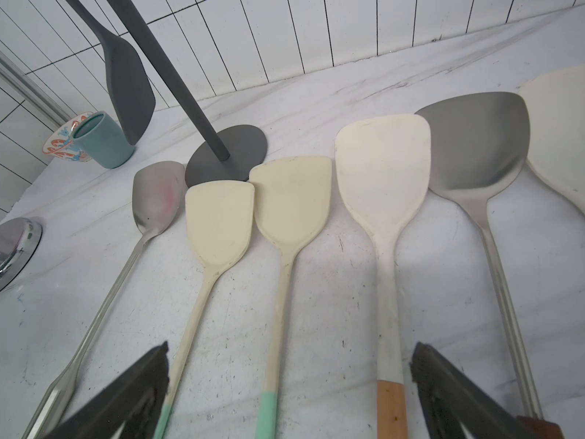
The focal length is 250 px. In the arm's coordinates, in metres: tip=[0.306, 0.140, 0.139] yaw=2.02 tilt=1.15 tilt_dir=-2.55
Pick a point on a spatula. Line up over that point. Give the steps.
Spatula: pixel (383, 147)
Going straight down, the gripper lands at: (337, 392)
Gap right in the image ≈ 0.075 m
Gap up in the image ≈ 0.192 m
Image right, in the arm's axes = (cos(yaw), sin(yaw)) = (cos(2.02), sin(2.02)) = (-0.434, 0.901)
Image up, in the arm's axes = (-sin(yaw), cos(yaw)) = (-0.901, -0.434)
Move = gap right × image right + gap up × image up = 0.075 × (-0.434, 0.901) + 0.192 × (-0.901, -0.434) = (-0.206, -0.016) m
Target = tip + move = (0.306, 0.140) + (-0.206, -0.016) = (0.100, 0.124) m
Length of the move = √((-0.206)² + (-0.016)²) = 0.207 m
Already lined up (within 0.02 m)? 0.207 ≥ 0.02, so no
